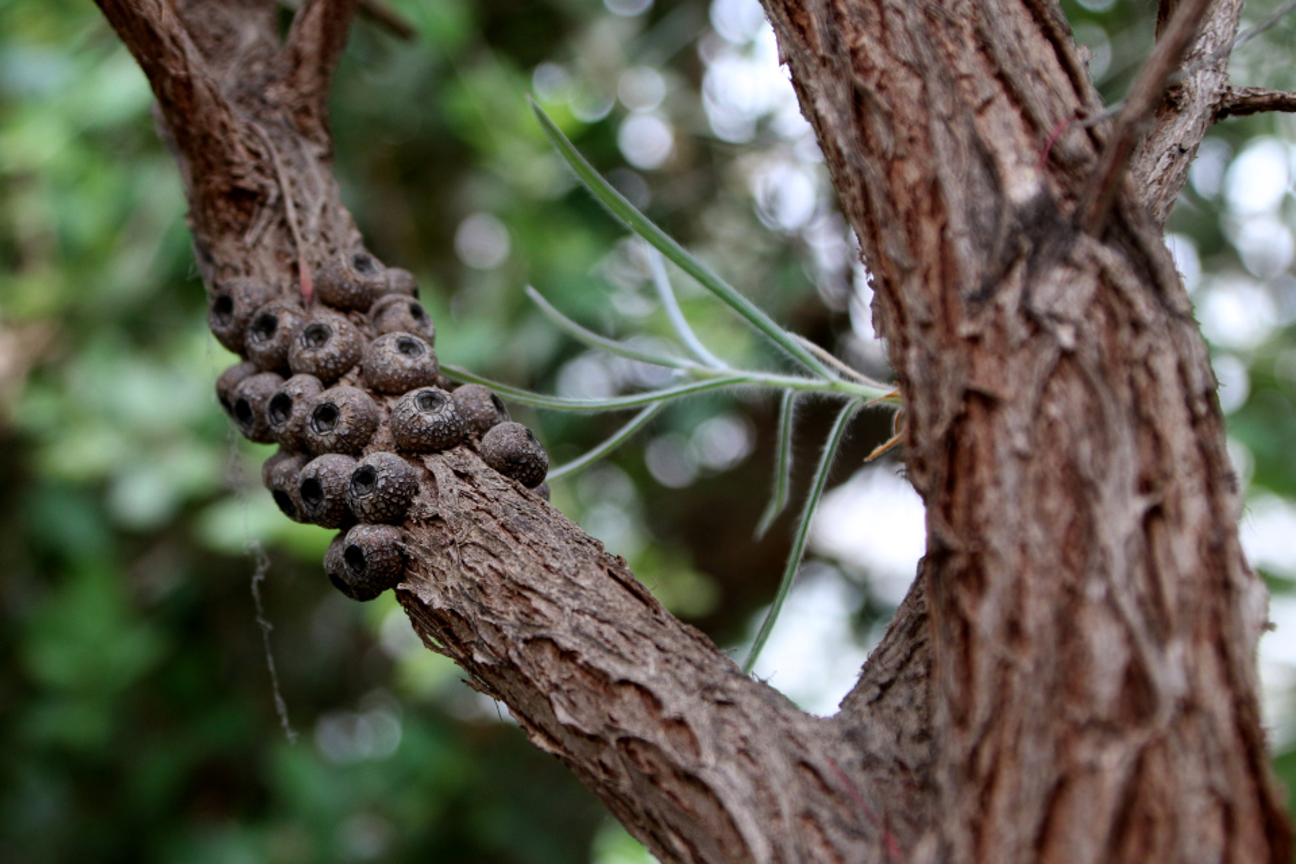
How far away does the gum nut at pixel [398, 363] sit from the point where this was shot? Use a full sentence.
The range from the camera to the gum nut at pixel [398, 363] is 6.2 inches.
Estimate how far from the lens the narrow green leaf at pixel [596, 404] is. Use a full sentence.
Relative to the camera, the narrow green leaf at pixel [596, 404] sits at a depth of 6.8 inches.
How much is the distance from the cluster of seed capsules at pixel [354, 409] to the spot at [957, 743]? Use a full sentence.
The estimated distance from the spot at [957, 743] to the cluster of seed capsules at pixel [354, 409] is 2.8 inches.
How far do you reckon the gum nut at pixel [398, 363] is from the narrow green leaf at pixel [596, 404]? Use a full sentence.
As the crow flies, the gum nut at pixel [398, 363] to the narrow green leaf at pixel [596, 404] is 1.0 inches.
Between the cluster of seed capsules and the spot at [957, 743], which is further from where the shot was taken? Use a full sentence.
Of the two, the spot at [957, 743] and the cluster of seed capsules, the farther is the cluster of seed capsules.
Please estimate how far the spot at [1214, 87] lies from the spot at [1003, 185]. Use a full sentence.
The distance of the spot at [1214, 87] from the spot at [1003, 185] is about 1.8 inches.
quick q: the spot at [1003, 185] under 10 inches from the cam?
yes
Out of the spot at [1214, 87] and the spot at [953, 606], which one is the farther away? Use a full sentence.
Ranking the spot at [1214, 87] and the spot at [953, 606] by depth, the farther comes out as the spot at [1214, 87].
